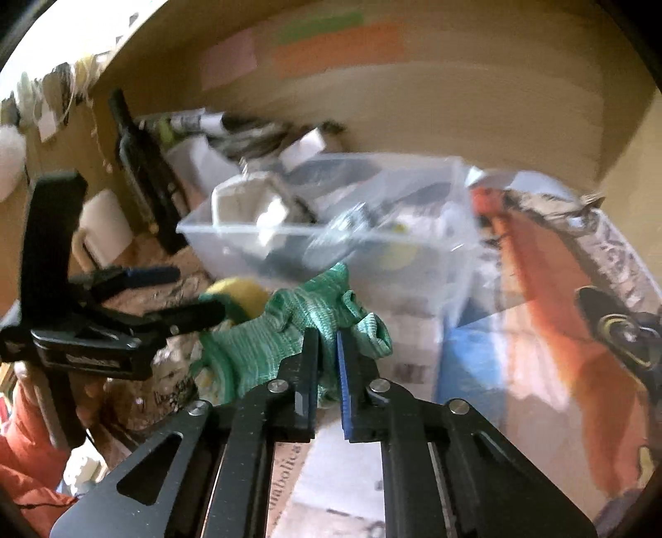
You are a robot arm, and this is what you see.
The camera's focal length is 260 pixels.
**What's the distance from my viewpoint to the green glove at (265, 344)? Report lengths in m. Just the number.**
0.132

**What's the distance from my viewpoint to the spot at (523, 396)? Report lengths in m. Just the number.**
0.111

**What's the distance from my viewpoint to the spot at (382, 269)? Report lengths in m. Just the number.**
0.165

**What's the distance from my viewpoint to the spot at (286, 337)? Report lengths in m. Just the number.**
0.131

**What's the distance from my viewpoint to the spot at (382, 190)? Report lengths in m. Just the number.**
0.311

